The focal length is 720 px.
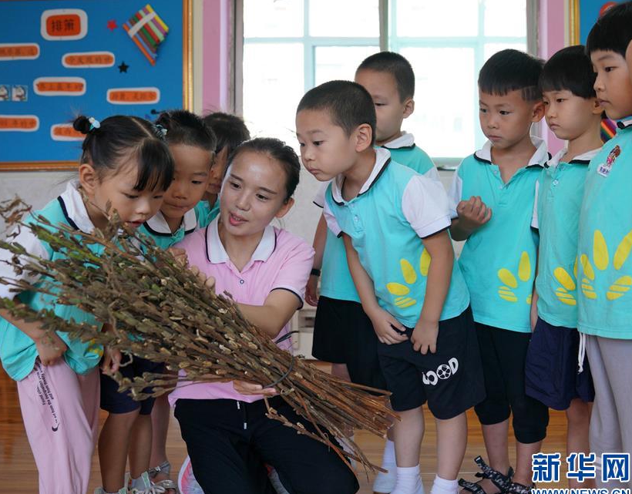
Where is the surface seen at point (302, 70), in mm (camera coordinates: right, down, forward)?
(-85, -1111, 4535)

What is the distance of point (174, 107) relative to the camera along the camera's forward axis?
438cm

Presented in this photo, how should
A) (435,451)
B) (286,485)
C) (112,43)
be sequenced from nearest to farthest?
1. (286,485)
2. (435,451)
3. (112,43)

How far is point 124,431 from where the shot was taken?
6.04 feet

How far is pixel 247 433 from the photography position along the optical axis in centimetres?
179

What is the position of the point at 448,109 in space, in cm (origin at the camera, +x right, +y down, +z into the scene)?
(84, -87, 456)

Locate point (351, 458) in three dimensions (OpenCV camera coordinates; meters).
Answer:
(0.10, 0.63, 2.14)

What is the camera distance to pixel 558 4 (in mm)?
4270

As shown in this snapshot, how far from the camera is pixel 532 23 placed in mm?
4449

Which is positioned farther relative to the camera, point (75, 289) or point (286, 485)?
point (286, 485)

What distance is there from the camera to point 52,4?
173 inches

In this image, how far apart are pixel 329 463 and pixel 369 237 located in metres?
0.57

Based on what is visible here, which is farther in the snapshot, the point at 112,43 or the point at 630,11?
the point at 112,43

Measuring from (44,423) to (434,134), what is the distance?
135 inches

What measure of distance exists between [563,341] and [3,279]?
1.30 meters

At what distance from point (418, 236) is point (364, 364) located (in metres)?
0.47

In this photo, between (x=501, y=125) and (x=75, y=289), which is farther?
(x=501, y=125)

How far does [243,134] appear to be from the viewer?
2346 millimetres

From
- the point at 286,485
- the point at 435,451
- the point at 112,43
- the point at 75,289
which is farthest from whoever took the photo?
the point at 112,43

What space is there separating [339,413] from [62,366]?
658 mm

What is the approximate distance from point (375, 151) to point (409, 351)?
535 millimetres

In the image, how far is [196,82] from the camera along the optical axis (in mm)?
4351

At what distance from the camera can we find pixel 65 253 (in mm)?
1471
